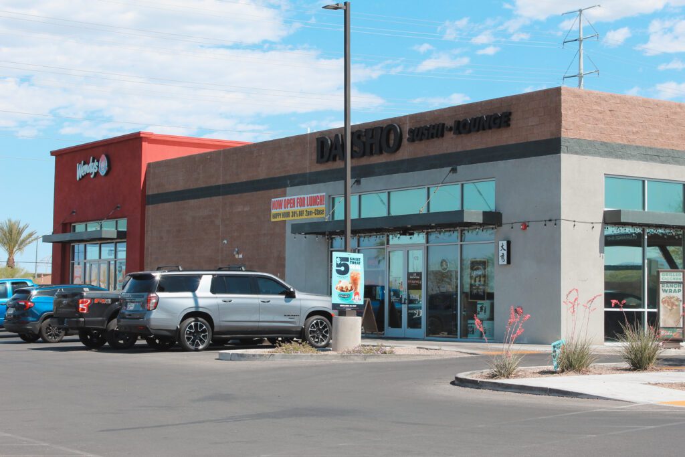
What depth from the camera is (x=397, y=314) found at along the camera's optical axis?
87.8 feet

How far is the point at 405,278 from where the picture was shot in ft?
86.8

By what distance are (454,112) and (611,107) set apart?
4368 millimetres

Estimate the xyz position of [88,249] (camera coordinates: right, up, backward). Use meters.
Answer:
(-12.01, -0.98, -42.09)

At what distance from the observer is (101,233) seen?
3875 cm

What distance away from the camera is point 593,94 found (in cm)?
2303

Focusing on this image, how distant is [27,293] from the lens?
2444 cm

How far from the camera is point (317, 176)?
29.9 meters

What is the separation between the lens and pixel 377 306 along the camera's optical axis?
27344 millimetres

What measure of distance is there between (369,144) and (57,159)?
2324 centimetres

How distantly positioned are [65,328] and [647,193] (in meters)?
15.9

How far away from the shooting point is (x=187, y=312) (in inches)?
815

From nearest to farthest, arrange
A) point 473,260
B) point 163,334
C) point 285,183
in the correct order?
point 163,334
point 473,260
point 285,183

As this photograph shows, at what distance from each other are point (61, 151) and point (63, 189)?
6.31 feet

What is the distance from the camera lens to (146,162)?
38.6 m

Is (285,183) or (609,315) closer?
(609,315)

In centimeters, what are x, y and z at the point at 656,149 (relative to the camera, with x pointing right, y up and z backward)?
(847, 213, -2400)

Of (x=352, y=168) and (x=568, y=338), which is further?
(x=352, y=168)

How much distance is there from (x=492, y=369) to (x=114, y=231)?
1077 inches

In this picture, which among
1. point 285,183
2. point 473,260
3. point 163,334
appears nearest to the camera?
point 163,334

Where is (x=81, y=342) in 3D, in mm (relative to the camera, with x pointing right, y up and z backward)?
(-7228, -3173, -24688)

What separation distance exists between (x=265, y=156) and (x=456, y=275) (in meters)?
10.2
